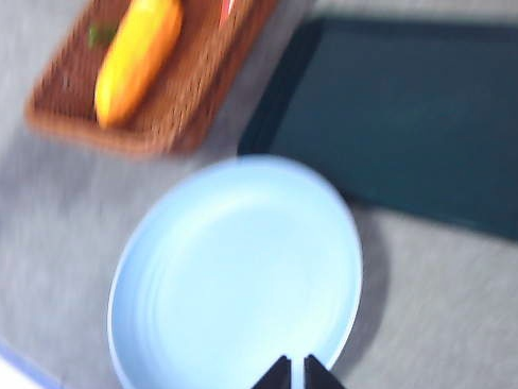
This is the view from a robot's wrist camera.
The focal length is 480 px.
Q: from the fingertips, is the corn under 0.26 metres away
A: no
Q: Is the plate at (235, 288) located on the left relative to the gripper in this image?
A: yes
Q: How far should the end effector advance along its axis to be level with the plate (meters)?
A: Along the gripper's pointing direction, the plate lies ahead of the fingertips by 0.22 metres.
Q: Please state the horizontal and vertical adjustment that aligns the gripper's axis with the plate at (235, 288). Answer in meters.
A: Aligning the claw with the plate at (235, 288) in the tool frame takes 0.04 metres left and 0.08 metres down.
